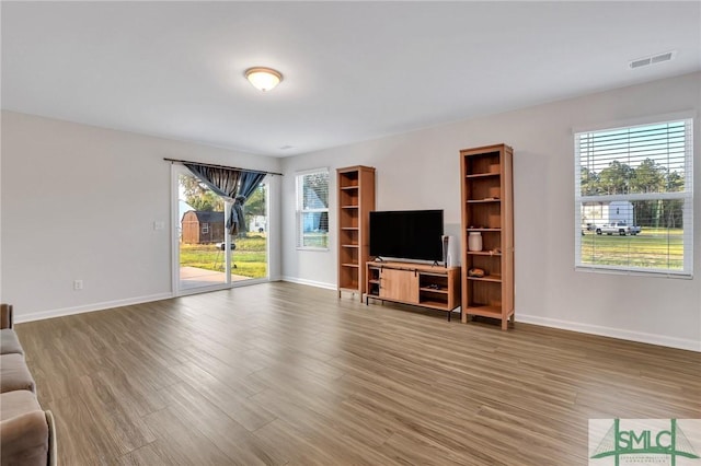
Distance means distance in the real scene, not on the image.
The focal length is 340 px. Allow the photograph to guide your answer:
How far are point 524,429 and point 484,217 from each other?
2829mm

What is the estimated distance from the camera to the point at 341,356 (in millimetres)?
3146

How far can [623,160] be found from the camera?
140 inches

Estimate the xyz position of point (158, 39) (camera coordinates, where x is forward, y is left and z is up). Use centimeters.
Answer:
(260, 148, 149)

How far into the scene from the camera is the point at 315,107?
4145mm

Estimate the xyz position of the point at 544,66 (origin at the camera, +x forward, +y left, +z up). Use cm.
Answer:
(307, -177, 152)

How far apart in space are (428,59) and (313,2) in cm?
119

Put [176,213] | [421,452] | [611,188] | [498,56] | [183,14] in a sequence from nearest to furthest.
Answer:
[421,452] → [183,14] → [498,56] → [611,188] → [176,213]

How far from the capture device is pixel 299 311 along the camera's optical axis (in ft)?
15.5

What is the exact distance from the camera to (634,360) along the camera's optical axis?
118 inches

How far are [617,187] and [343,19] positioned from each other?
3302 millimetres

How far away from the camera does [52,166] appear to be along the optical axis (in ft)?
14.6

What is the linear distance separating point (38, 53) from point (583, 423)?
4.83 m

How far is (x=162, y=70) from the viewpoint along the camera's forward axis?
10.2 feet

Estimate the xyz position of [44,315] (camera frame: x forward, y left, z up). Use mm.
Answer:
(4410, 3995, -1079)

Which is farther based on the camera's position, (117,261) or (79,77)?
(117,261)

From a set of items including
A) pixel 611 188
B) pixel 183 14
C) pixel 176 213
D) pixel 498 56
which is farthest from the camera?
pixel 176 213

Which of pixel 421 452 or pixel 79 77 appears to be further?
pixel 79 77

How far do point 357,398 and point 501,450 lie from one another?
0.94 meters

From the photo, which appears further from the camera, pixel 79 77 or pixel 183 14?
pixel 79 77

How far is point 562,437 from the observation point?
1.96 m

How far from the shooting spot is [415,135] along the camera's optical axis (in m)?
5.11

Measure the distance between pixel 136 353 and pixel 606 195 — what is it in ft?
16.6
